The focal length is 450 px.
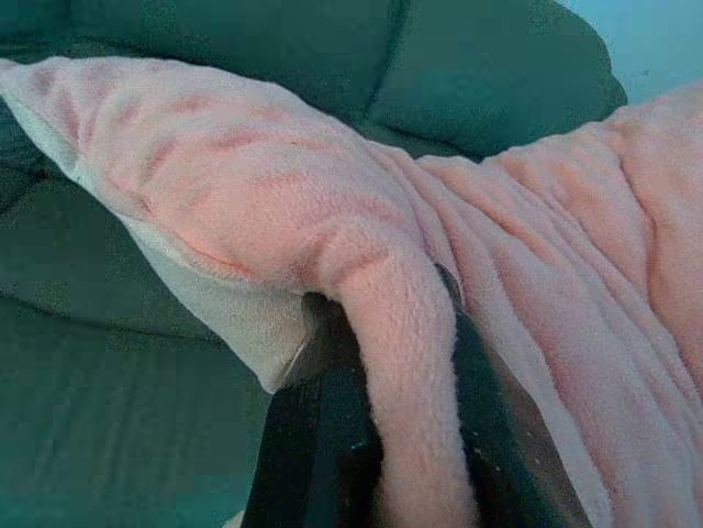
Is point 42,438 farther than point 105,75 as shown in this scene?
Yes

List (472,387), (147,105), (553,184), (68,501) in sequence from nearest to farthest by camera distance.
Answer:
(472,387) → (147,105) → (553,184) → (68,501)

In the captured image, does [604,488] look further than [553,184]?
No

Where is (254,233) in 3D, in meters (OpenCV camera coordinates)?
(-0.017, -0.005, 0.076)

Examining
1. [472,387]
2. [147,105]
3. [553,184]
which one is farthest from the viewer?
[553,184]

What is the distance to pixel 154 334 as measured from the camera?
0.479 meters

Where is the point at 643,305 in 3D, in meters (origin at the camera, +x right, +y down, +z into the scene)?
(0.084, 0.012, 0.129)

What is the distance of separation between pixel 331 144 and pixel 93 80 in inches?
2.91

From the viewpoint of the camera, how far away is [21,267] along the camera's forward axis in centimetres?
48.2

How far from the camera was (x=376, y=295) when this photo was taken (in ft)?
0.204

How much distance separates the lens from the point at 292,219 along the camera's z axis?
0.072 m

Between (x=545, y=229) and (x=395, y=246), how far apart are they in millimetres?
86

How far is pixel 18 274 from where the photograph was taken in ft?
1.555

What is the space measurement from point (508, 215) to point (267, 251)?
8.5cm

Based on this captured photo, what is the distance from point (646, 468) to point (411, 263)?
76 mm

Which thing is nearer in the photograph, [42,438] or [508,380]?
[508,380]

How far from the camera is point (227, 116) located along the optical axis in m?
0.104

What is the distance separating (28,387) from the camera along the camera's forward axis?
377mm

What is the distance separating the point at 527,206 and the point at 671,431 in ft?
0.235

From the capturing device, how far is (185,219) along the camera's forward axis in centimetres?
9.1

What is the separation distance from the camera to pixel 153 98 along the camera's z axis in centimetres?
11.4

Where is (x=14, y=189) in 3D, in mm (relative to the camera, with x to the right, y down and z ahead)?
(-443, -98, 569)

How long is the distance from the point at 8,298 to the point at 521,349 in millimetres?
532
